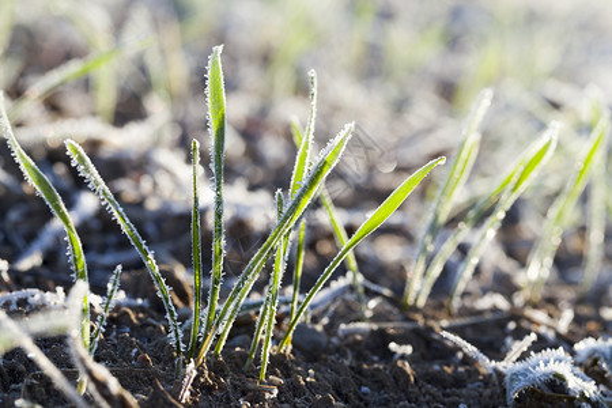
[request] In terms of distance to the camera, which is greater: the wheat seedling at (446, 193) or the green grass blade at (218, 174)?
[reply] Looks like the wheat seedling.
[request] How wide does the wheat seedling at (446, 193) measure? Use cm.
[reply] The wheat seedling at (446, 193): about 0.6 centimetres.
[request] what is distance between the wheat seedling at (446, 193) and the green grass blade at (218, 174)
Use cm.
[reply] They're about 14.3 centimetres apart.
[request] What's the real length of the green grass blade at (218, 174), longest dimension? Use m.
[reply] Probably 0.094 metres.
